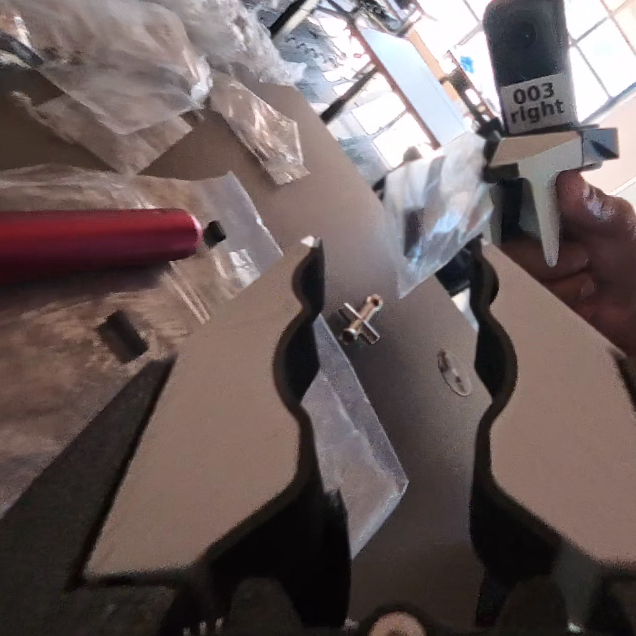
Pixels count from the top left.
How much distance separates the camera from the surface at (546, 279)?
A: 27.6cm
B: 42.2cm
A
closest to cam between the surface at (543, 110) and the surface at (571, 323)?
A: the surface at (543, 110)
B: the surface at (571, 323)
B
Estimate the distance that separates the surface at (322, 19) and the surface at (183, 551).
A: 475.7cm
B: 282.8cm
A
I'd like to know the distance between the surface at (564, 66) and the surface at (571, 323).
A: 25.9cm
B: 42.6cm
A
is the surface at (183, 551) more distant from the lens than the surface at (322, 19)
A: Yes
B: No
B
